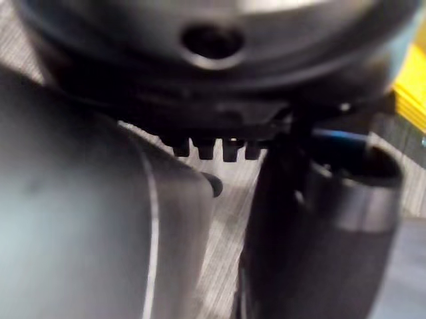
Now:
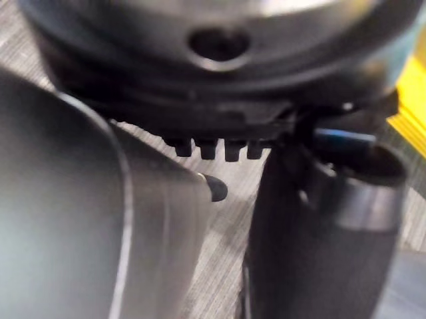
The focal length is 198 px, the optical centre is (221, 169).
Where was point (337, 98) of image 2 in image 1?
on the gripper
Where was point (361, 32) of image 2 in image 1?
on the gripper
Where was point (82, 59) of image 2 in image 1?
on the gripper
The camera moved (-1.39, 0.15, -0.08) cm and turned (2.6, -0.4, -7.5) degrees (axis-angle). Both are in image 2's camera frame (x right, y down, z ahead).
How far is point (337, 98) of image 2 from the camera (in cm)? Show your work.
Same point in image 1: it moves with the camera, so can't triangulate
Depth by eye ≈ 5.0 cm
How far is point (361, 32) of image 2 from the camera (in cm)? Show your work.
Same point in image 1: it moves with the camera, so can't triangulate
Depth by eye ≈ 3.8 cm
